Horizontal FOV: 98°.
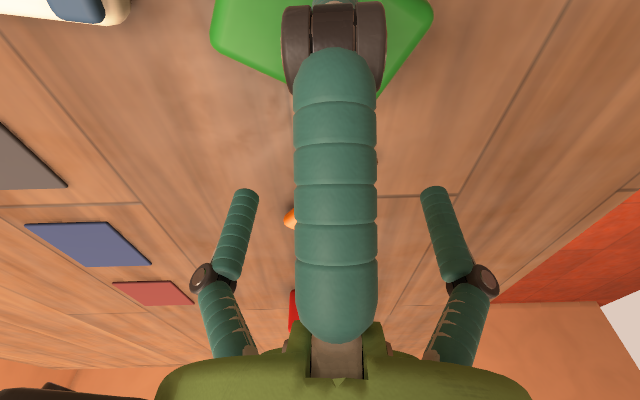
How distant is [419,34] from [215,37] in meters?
0.080

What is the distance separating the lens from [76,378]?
101.48 inches

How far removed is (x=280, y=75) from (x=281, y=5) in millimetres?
26

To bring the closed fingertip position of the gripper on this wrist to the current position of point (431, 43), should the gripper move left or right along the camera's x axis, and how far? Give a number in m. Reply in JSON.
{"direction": "right", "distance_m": 0.051}

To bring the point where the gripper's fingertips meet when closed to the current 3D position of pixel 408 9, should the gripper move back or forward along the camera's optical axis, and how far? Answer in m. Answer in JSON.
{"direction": "back", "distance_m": 0.027}

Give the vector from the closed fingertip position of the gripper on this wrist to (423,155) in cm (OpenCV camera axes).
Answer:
(7.0, -1.1, 8.0)

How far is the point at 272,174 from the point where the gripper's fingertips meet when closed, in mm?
104

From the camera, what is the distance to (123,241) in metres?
0.291

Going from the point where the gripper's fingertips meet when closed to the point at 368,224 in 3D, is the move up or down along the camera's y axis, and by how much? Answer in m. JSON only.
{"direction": "down", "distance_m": 0.026}

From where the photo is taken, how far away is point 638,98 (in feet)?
0.579

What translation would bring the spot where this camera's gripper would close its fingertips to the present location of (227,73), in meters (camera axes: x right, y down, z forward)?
(-0.060, -0.049, 0.028)

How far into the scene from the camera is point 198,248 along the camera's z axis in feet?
1.027

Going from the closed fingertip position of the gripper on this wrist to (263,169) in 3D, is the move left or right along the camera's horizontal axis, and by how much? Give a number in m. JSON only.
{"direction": "left", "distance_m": 0.052}

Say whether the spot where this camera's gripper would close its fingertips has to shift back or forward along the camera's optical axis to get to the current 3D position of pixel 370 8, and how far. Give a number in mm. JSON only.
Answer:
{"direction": "back", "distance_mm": 89}

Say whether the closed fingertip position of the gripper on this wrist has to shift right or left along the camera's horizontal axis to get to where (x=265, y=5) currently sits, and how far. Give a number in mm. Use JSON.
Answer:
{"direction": "left", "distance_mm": 28}

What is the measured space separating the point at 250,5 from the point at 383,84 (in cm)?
6.2

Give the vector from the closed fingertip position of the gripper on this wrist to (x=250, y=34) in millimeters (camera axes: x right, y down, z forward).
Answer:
(-35, -42, -22)

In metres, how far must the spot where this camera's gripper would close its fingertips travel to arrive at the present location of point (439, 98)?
0.089

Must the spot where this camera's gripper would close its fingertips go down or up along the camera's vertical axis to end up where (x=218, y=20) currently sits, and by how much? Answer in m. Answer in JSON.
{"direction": "up", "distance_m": 0.045}

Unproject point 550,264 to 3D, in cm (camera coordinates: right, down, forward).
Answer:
(181.8, 50.9, 221.5)
